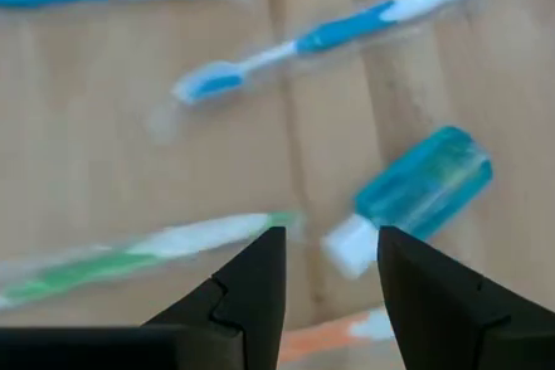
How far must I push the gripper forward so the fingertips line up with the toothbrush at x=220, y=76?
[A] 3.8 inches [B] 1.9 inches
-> [A]
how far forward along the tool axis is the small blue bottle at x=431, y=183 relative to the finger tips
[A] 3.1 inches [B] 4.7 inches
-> [A]
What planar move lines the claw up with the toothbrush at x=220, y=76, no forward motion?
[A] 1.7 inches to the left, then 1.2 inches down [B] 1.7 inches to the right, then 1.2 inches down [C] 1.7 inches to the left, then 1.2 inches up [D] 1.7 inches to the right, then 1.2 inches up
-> [C]
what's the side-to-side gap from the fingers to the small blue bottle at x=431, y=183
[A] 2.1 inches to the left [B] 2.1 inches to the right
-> [B]
